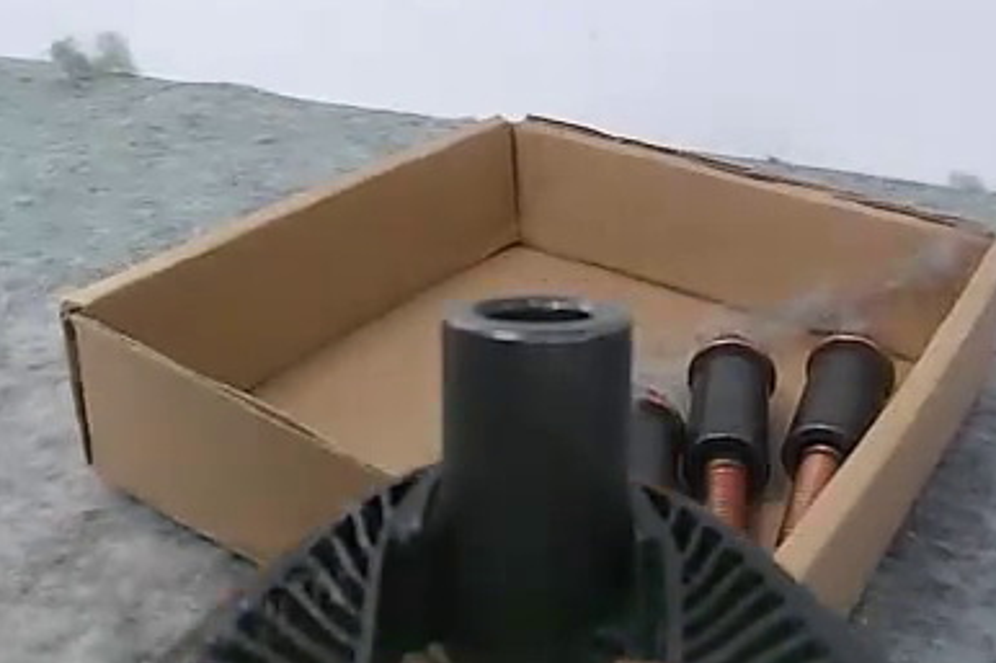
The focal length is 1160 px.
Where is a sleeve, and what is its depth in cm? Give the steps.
Location: (532, 442)
Edges: (439, 492), (630, 492)
Apparent size = 630 − 439 = 191 px
Physical size ≈ 1.9 cm
Depth = focal length × physical size ÷ apparent size = 1160 × 1.9 ÷ 191 = 11.5 cm
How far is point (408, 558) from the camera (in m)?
0.11
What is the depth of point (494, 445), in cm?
10.8
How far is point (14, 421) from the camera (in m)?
0.27
